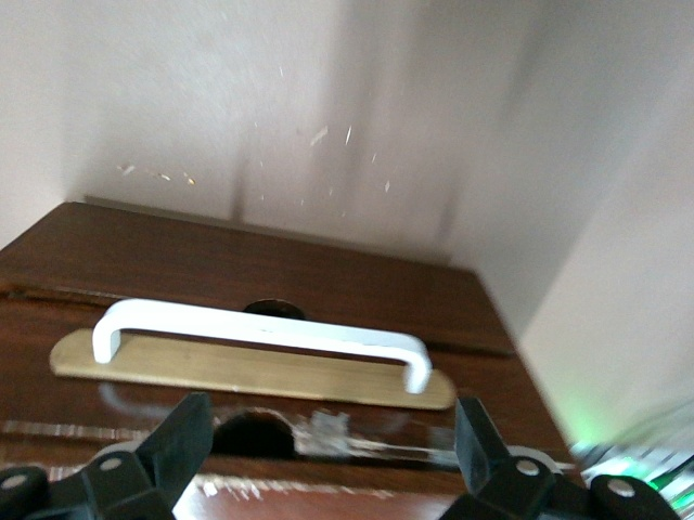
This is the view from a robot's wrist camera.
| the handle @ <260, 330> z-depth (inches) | 8 |
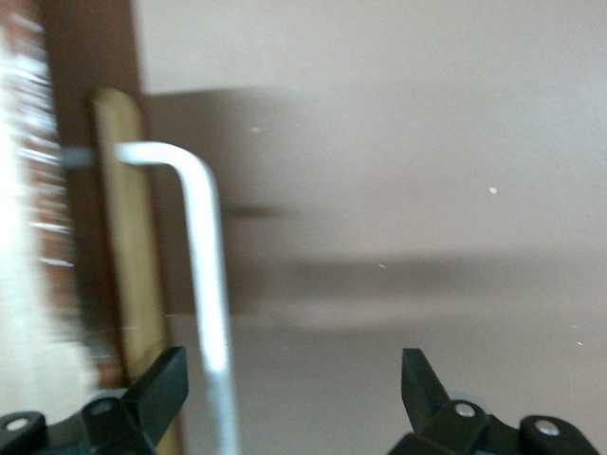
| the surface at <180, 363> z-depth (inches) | 6 |
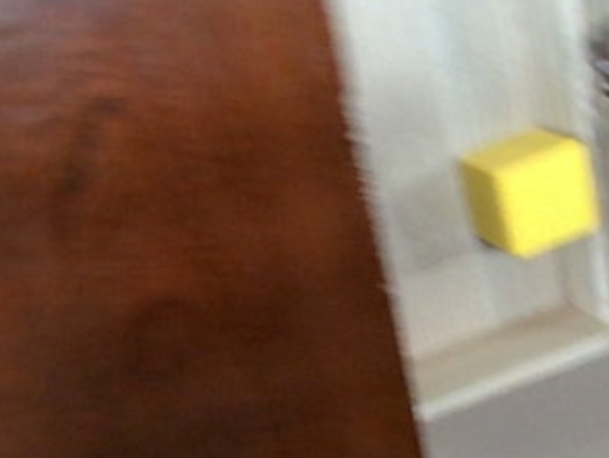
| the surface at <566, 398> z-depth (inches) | 27 |
